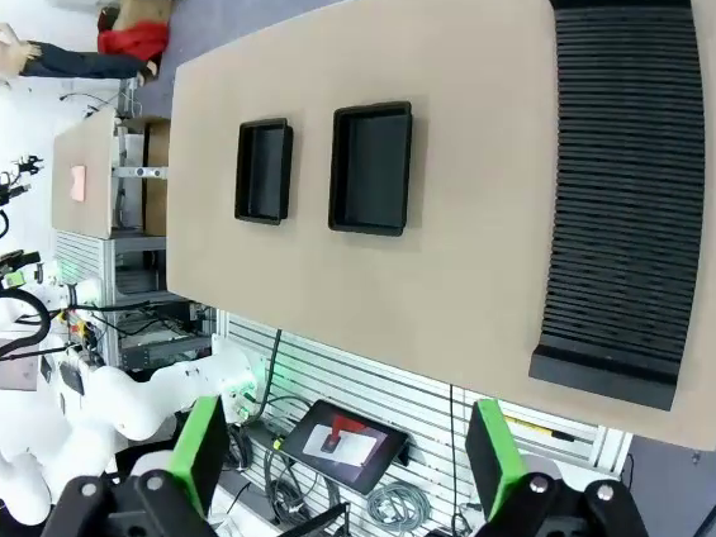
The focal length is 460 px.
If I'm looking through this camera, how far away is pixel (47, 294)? It's roughly 169.2 centimetres from the lens.
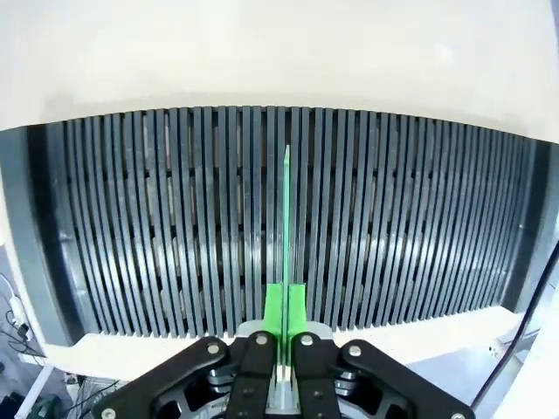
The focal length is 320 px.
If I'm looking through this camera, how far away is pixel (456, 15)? It's roughly 20.2 centimetres from the lens.
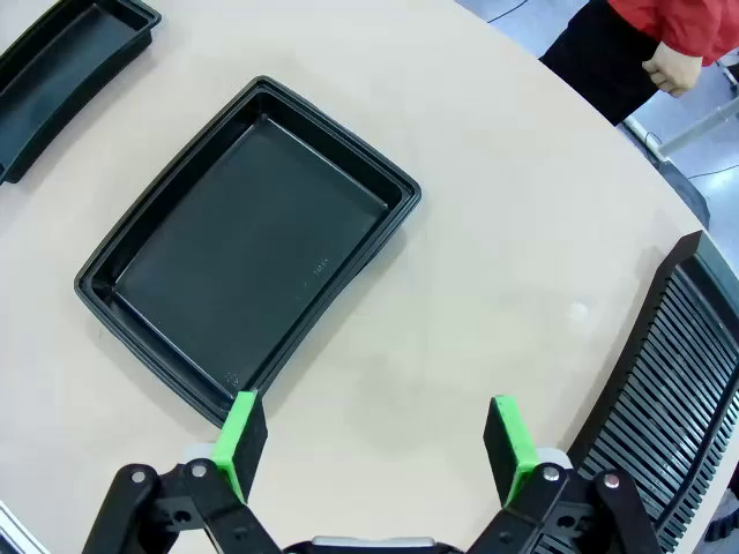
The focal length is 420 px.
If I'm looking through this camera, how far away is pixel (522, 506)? It's roughly 7.9 centimetres from the lens.
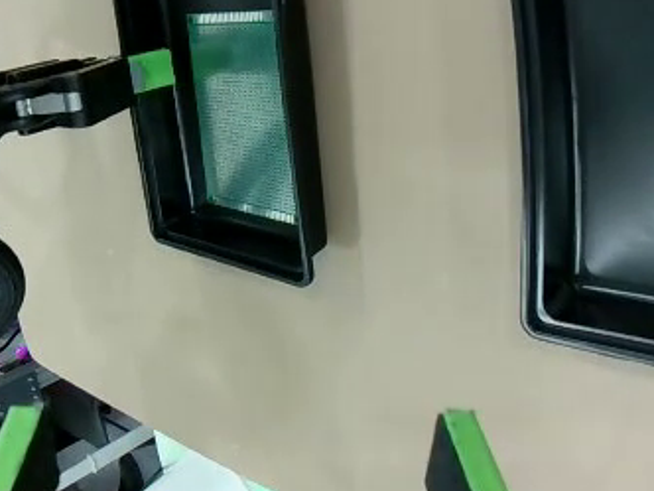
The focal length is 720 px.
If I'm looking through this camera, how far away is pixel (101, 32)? It's roughly 45.6 centimetres from the lens.
